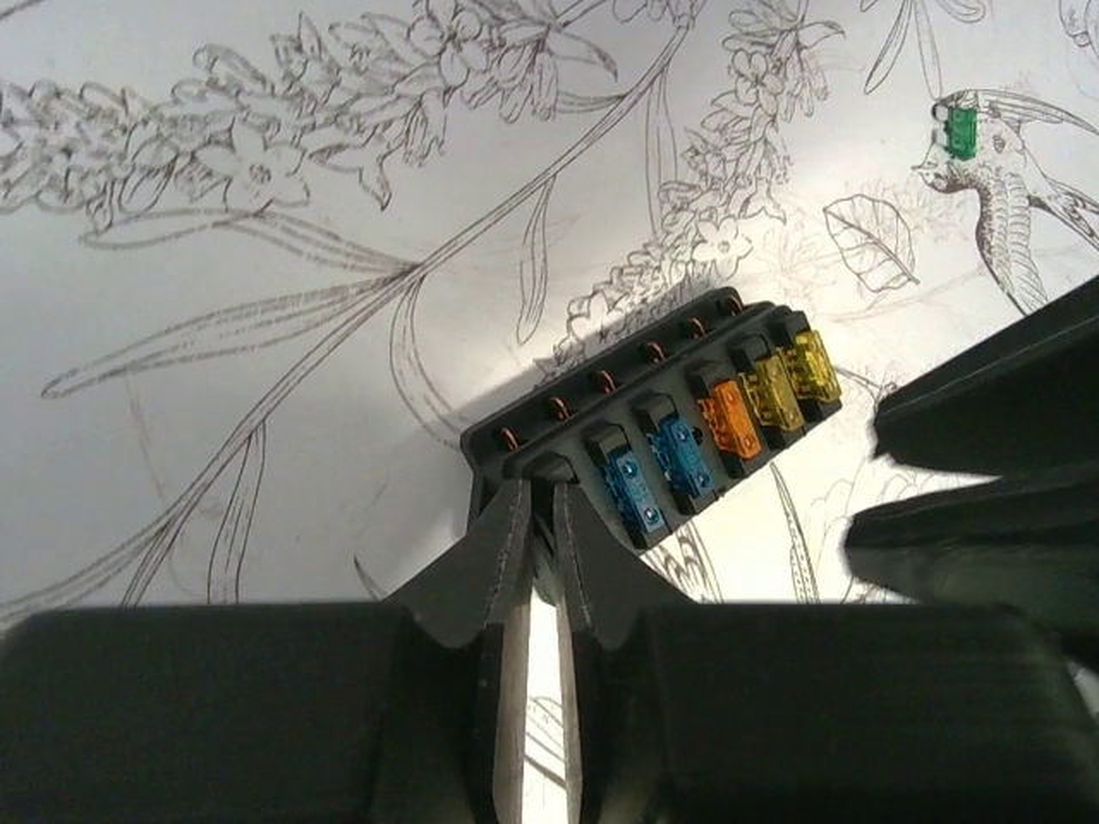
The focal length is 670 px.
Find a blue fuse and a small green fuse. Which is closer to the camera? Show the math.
Blue fuse: pixel (624, 476), depth ≈ 15.7 cm
Small green fuse: pixel (955, 136), depth ≈ 25.1 cm
Depths: 15.7 < 25.1
Closer to the camera: blue fuse
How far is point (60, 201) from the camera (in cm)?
13.6
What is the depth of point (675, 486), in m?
0.168
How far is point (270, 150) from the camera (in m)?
0.153
